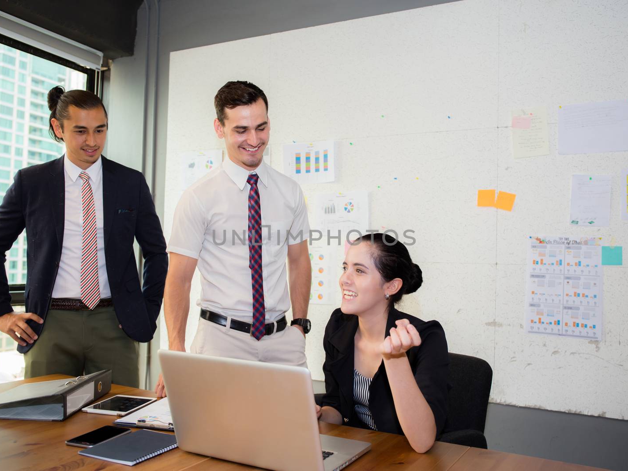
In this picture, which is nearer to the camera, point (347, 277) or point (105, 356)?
point (347, 277)

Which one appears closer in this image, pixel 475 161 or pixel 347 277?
pixel 347 277

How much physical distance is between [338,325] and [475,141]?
4.19ft

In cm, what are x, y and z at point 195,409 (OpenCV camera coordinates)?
(-26, 39, 116)

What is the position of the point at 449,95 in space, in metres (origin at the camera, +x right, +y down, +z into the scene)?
(0.69, -0.72, 2.69)

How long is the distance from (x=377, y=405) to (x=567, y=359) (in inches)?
47.2

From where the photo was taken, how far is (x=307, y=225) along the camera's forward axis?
7.43 ft

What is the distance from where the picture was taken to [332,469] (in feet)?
3.58

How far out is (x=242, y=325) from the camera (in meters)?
1.97

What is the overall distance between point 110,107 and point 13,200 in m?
1.71

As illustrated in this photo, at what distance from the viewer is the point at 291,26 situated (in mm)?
3142

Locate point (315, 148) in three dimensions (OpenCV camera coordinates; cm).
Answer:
(1, -50, 303)

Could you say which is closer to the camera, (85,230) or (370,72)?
(85,230)

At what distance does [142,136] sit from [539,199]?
255 centimetres

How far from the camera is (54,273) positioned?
2180 mm

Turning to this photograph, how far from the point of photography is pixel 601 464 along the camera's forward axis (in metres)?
2.35

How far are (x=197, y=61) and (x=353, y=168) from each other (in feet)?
4.46

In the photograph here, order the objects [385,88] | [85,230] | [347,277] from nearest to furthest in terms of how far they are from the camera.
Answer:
[347,277] → [85,230] → [385,88]

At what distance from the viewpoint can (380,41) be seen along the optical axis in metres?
2.87

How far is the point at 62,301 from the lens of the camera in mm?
2198

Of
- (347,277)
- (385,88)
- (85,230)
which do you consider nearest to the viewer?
(347,277)

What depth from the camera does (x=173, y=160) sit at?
11.5ft

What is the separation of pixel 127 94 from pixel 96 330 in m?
2.04
